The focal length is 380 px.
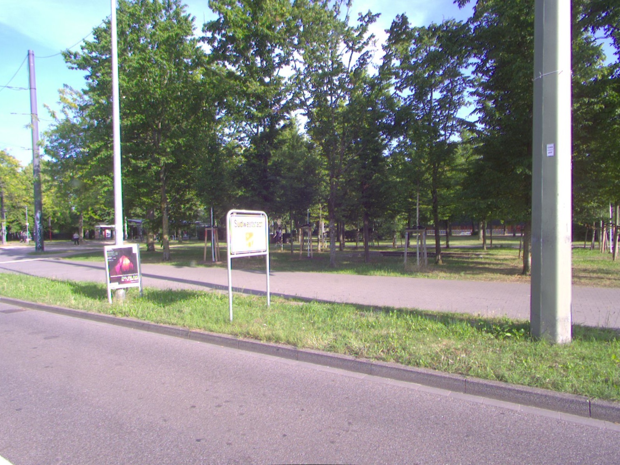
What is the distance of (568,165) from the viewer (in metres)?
4.55

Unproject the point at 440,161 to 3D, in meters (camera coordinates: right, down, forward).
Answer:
(4.09, -2.16, 12.04)

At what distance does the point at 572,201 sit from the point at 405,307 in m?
3.07

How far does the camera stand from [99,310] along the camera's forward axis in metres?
7.44

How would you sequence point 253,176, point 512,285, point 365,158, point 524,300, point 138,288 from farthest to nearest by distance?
point 365,158
point 253,176
point 138,288
point 512,285
point 524,300

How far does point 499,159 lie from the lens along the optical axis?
1047 cm

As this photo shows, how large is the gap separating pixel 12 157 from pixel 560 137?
52523mm

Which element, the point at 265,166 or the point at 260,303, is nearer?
the point at 260,303

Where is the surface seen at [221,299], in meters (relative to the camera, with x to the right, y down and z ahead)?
(-1.82, 1.33, 7.81)

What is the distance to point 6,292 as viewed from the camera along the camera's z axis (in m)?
9.91

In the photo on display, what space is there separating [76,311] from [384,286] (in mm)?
6507

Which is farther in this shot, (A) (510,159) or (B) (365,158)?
(B) (365,158)

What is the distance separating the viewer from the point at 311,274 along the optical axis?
11180 mm

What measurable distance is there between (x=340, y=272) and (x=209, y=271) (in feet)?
14.5

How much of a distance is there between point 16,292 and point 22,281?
6.68ft

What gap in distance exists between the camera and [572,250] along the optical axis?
4.58 meters

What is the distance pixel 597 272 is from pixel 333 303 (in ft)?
29.8

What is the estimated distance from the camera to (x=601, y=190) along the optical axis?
826 cm

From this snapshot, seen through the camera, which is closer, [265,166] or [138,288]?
[138,288]

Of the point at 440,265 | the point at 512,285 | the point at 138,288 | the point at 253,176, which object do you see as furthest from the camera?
the point at 253,176

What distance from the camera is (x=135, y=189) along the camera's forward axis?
57.7 feet

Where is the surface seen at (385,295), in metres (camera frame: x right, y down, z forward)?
(1.56, 1.26, 7.85)

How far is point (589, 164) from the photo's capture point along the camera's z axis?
840 cm
